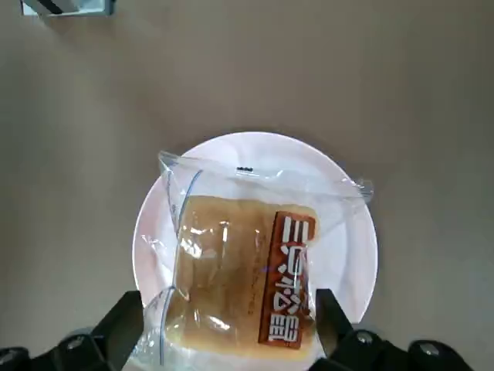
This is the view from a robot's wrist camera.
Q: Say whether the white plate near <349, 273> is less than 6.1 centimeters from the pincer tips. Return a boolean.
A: false
